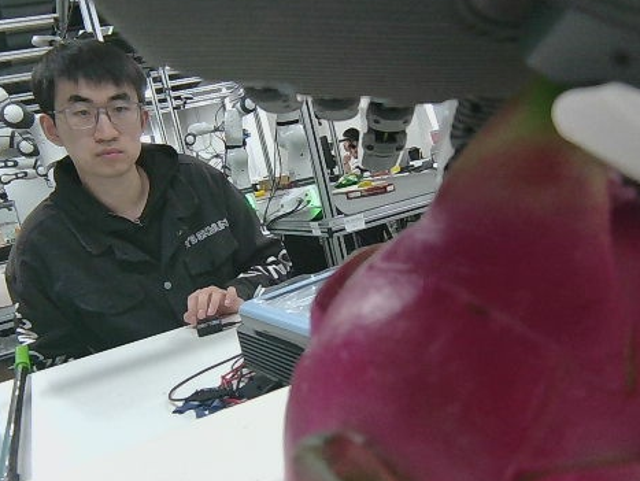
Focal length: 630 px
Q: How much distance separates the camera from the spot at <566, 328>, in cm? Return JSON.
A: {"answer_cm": 8.1}
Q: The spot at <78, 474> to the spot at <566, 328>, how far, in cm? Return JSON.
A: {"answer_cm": 37.1}
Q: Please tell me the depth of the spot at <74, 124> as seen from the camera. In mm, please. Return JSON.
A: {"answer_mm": 1106}
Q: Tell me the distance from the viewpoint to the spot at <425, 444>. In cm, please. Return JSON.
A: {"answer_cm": 8.3}
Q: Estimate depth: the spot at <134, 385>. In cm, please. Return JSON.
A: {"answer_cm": 83.3}
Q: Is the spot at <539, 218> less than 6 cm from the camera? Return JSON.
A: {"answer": false}
